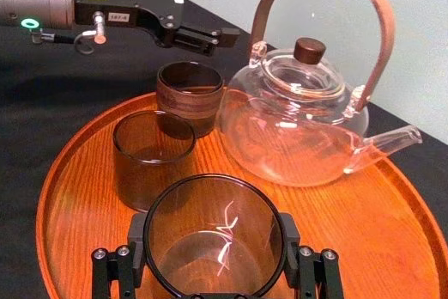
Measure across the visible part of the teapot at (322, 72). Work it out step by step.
True span ≈ 14.6 cm
Opposite edges: (224, 95), (389, 58)
Span in pixels = √((389 - 224)² + (95 - 58)²) = 169 px
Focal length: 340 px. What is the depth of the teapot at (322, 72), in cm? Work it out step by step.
Depth = focal length × true span / span in pixels = 340 × 14.6 / 169 = 29.4 cm
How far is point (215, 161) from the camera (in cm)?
34.4
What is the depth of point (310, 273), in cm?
14.6
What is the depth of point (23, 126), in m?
0.36
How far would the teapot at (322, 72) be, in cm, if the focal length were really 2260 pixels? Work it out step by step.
Depth = focal length × true span / span in pixels = 2260 × 14.6 / 169 = 195.2 cm
